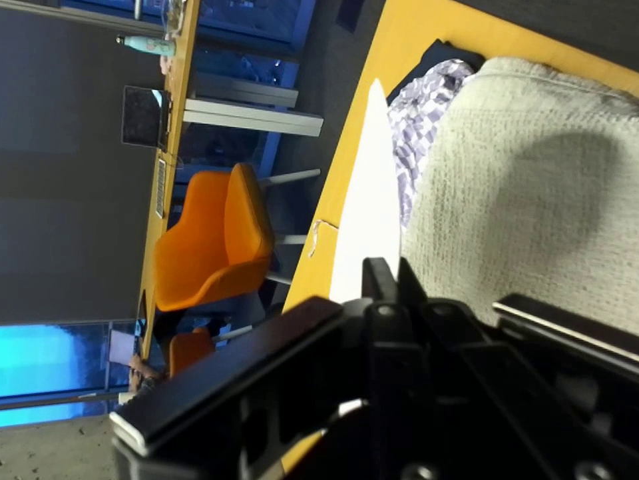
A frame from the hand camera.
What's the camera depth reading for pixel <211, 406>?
9 cm.

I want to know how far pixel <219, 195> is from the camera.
268 cm.

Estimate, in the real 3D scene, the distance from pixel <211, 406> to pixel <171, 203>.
274 cm.

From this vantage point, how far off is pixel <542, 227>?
29 cm.

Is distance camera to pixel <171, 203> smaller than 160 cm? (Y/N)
N.

